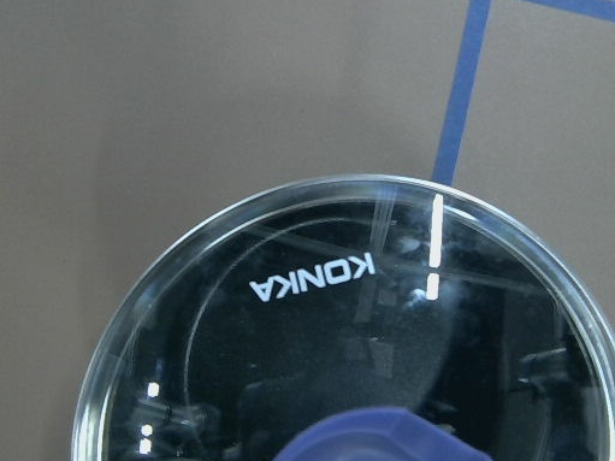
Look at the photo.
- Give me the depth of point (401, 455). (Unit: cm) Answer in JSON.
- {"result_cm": 13.9}
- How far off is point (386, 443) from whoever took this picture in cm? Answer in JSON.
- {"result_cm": 14.0}
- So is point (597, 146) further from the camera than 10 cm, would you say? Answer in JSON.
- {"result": true}
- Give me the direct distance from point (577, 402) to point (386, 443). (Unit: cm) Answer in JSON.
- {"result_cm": 9.7}
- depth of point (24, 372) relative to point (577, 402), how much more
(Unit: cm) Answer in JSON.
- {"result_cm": 6.9}
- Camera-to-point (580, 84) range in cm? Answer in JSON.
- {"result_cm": 26.2}
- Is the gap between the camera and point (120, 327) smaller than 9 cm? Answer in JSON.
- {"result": false}
